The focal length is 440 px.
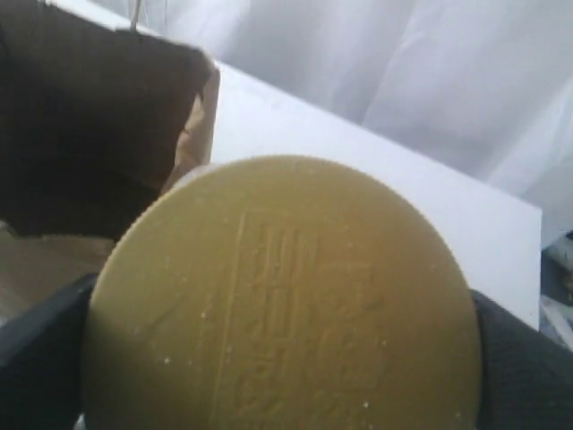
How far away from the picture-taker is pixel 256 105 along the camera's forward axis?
703mm

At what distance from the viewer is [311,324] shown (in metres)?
0.07

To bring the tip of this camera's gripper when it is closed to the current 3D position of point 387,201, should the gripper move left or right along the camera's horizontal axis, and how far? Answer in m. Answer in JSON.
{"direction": "right", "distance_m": 0.020}

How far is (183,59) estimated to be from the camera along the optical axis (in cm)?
30.7

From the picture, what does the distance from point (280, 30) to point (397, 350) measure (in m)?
0.67

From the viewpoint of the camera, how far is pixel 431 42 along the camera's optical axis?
0.61m

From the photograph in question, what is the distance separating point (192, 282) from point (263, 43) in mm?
682

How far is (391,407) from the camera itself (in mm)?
68

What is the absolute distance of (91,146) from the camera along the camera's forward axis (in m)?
0.42

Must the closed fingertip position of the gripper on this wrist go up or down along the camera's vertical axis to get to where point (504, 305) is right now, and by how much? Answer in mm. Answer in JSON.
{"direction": "down", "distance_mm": 111}

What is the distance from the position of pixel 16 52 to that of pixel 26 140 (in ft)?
0.26

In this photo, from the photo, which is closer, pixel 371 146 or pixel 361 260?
pixel 361 260

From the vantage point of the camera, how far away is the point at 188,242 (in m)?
0.08

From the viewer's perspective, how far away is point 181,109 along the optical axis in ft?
1.14

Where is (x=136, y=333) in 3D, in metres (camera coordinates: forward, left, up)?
(0.075, 0.025, -0.023)

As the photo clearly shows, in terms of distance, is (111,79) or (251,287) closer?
(251,287)

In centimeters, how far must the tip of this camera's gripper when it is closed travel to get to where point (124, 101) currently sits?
29.6

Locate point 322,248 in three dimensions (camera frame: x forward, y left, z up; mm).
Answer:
(77, -6, -9)

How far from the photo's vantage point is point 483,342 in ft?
0.27

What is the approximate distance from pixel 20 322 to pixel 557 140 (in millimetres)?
738

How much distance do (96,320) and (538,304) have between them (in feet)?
2.11

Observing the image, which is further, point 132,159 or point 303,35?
point 303,35

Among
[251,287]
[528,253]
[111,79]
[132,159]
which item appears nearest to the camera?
[251,287]

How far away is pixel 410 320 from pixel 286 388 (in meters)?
0.02

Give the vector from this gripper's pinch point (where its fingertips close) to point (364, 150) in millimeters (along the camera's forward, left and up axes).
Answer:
(572, -125, 102)

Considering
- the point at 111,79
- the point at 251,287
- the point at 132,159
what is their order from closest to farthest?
1. the point at 251,287
2. the point at 111,79
3. the point at 132,159

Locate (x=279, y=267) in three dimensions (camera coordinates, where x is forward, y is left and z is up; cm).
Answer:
(7.6, 0.1, -1.2)
